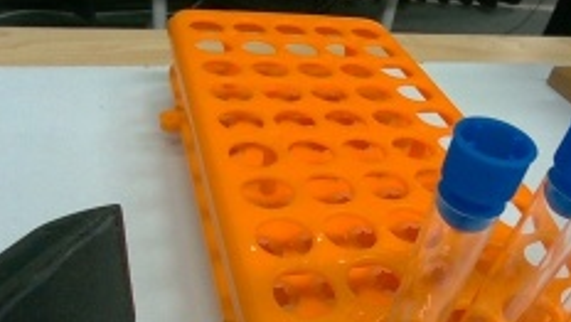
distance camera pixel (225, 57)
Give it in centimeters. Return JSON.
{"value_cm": 26.4}
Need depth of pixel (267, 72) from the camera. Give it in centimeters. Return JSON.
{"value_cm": 26.8}
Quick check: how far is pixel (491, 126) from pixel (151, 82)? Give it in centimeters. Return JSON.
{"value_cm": 26.1}
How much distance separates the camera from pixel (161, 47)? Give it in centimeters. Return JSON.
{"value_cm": 41.4}
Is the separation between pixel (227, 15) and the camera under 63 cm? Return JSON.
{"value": true}
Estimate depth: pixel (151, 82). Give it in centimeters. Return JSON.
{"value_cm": 33.2}
